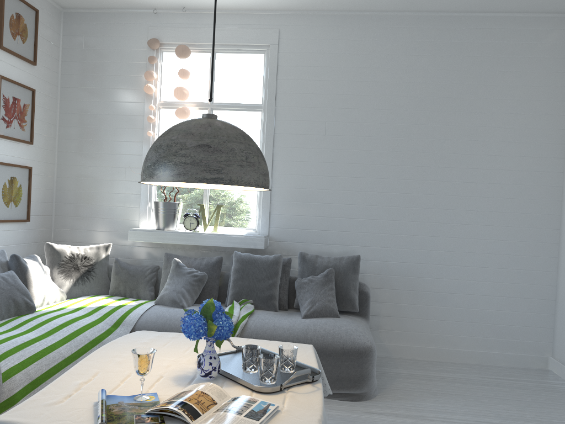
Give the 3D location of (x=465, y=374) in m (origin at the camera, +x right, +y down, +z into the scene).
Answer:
(1.80, 1.50, 4.79)

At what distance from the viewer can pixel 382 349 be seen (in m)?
5.27

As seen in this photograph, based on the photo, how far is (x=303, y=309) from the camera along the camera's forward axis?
4535 mm

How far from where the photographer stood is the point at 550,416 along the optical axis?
383cm

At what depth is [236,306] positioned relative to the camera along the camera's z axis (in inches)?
178

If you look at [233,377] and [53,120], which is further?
[53,120]

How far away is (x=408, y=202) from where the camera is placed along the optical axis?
5247 mm

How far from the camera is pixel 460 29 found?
5.16 meters

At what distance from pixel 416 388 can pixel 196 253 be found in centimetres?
269

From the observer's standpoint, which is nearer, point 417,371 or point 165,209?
point 417,371

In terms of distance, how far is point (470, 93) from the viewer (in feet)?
16.9

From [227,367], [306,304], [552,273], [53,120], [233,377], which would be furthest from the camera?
[53,120]

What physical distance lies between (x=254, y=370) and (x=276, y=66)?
3877 millimetres

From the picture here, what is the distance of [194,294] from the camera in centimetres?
475

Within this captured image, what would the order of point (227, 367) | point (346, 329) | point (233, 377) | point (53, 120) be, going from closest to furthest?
point (233, 377), point (227, 367), point (346, 329), point (53, 120)

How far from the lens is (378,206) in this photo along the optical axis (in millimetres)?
5279

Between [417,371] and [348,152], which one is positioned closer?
[417,371]

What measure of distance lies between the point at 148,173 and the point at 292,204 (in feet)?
11.1

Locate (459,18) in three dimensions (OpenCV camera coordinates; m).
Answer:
(1.87, -2.14, 5.17)

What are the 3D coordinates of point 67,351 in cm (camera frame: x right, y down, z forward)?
(-151, 92, 343)

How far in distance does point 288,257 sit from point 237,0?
2.74 meters

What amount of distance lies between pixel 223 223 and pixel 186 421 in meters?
3.86

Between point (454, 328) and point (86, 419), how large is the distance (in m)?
4.31
